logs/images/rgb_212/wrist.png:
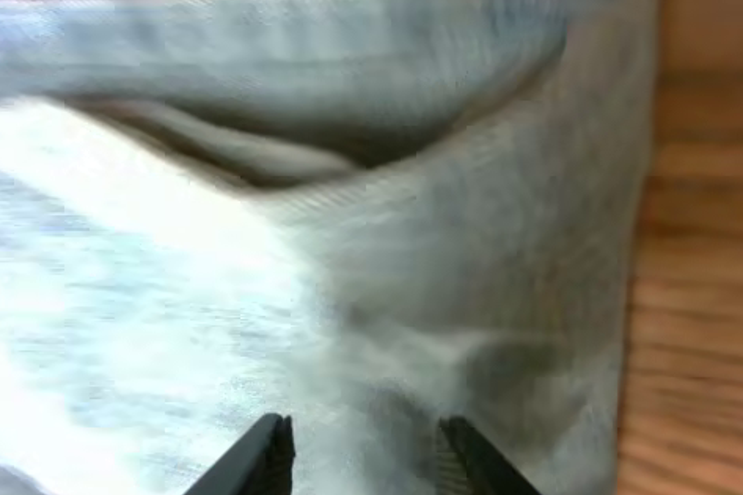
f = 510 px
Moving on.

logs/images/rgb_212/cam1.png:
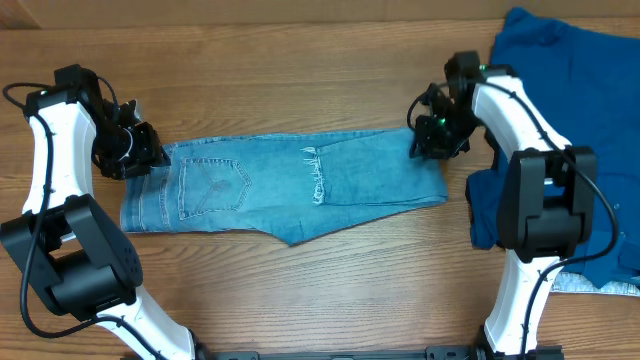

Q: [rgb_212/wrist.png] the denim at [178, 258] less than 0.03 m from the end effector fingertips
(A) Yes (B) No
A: B
